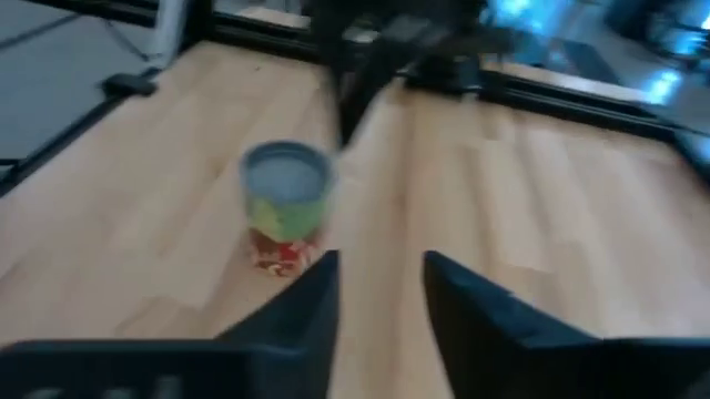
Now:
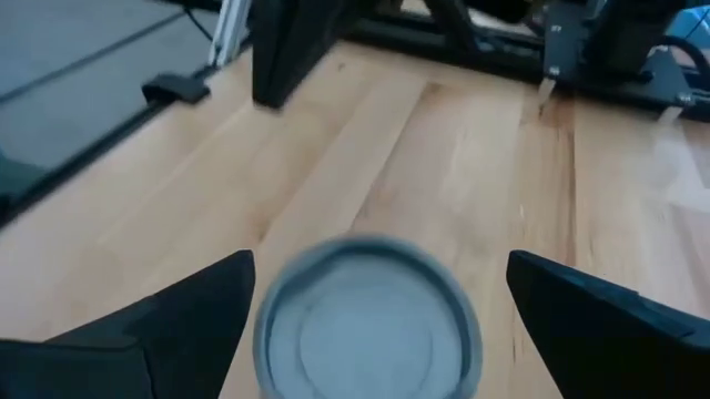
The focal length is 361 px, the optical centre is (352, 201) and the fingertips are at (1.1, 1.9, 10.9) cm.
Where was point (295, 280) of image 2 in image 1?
[253, 155]
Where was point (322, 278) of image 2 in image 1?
[266, 159]
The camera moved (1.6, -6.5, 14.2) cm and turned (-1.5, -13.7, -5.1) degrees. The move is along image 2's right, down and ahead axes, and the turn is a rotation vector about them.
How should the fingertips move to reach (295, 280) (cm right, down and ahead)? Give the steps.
Match in image 1: (253, 155)
Lens distortion: small
Corrected for the turn = (253, 155) rotated by (1.5, 13.7, 5.1) degrees = (346, 142)
Parallax in y = 142 - 280 = -138 px
Pixels from centre = 142 - 201 = -59 px
Depth = (focal length * move down - pixels from centre * move ahead) / parallax = (361 * (-6.5) - (-59) * 14.2) / (-138) = (-2346.5 - (-837.8)) / (-138) = -1508.7 / (-138) = 10.9 cm
Right of the camera = (x - centre x) * depth / focal length = (295 - 352) * 10.9 / 361 = -1.7 cm
Down from the camera = (y - centre y) * depth / focal length = (280 - 201) * 10.9 / 361 = 2.4 cm
From the fingertips = (right, down, depth) - fingertips = (-1.7, 2.4, 10.9) - (1.1, 1.9, 10.9) = (-2.8, 0.5, 0.0) cm
Between the fingers? maybe
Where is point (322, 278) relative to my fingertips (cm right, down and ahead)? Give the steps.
Match in image 1: (266, 159)
Lens distortion: small
Corrected for the turn = (266, 159) rotated by (1.5, 13.7, 5.1) degrees = (358, 147)
Parallax in y = 147 - 278 = -131 px
Pixels from centre = 147 - 201 = -54 px
Depth = (focal length * move down - pixels from centre * move ahead) / parallax = (361 * (-6.5) - (-54) * 14.2) / (-131) = (-2346.5 - (-766.8)) / (-131) = -1579.7 / (-131) = 12.1 cm
Right of the camera = (x - centre x) * depth / focal length = (322 - 352) * 12.1 / 361 = -1.0 cm
Down from the camera = (y - centre y) * depth / focal length = (278 - 201) * 12.1 / 361 = 2.6 cm
From the fingertips = (right, down, depth) - fingertips = (-1.0, 2.6, 12.1) - (1.1, 1.9, 10.9) = (-2.1, 0.7, 1.2) cm
Between the fingers? maybe
